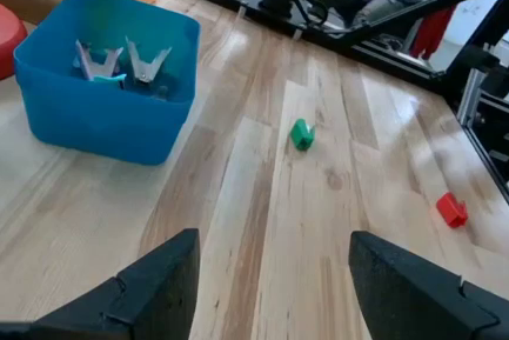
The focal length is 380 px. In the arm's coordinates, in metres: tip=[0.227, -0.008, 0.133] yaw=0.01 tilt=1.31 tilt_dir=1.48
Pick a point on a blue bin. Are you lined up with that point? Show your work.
Blue bin: at (105, 138)
Going straight down, the gripper lands: below the image
Gap right in the image ≈ -0.089 m
Gap up in the image ≈ 0.183 m
Image right, in the arm's axes = (cos(yaw), sin(yaw)) = (cos(0.01), sin(0.01)) = (1.000, 0.010)
Image up, in the arm's axes = (-sin(yaw), cos(yaw)) = (-0.010, 1.000)
Move = gap right × image right + gap up × image up = -0.089 × (1.000, 0.010) + 0.183 × (-0.010, 1.000) = (-0.091, 0.182) m
Target = tip + move = (0.227, -0.008) + (-0.091, 0.182) = (0.136, 0.174) m
Length of the move = √((-0.091)² + 0.182²) = 0.203 m
Lined up (within 0.02 m)? 0.203 ≥ 0.02, so no
